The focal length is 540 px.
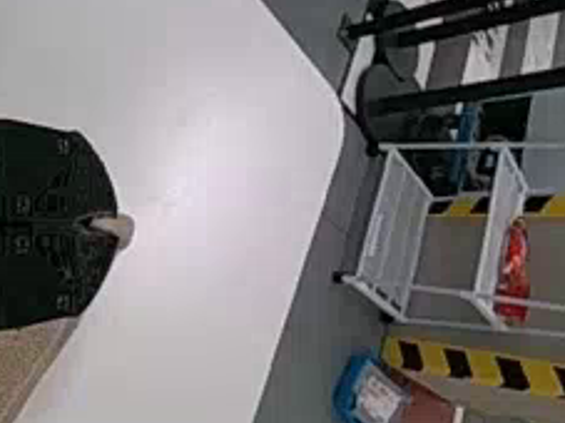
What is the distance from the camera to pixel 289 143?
0.415 m

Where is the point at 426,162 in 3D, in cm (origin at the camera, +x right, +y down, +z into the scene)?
(62.2, -20.9, 231.3)

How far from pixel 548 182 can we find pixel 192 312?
1.971m

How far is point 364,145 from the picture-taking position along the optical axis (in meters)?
1.996

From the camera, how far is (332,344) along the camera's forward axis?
1835 mm

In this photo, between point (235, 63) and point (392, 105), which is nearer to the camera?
point (235, 63)

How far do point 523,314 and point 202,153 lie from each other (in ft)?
5.101

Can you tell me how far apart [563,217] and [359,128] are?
0.797 m

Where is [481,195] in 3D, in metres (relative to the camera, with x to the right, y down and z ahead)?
(0.795, -0.065, 2.130)

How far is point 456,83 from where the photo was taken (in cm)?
266.9

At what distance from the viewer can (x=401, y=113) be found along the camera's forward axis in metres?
2.139

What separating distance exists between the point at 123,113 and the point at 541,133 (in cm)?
214.3

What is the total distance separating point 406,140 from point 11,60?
2.030 m

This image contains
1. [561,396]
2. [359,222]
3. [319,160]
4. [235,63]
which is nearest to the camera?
[235,63]

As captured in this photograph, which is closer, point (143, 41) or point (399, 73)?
point (143, 41)

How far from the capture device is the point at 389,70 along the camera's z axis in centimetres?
208.5

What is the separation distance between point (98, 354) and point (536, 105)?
2.268m

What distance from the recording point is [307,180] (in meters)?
0.430

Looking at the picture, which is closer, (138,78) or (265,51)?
(138,78)

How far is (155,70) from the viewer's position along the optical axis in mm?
325

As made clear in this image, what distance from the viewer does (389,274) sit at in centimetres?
200.8

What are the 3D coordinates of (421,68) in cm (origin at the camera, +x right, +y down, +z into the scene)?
(62.2, -63.8, 240.0)

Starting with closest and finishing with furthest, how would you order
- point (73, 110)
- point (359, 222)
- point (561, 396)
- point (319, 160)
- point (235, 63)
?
point (73, 110), point (235, 63), point (319, 160), point (561, 396), point (359, 222)
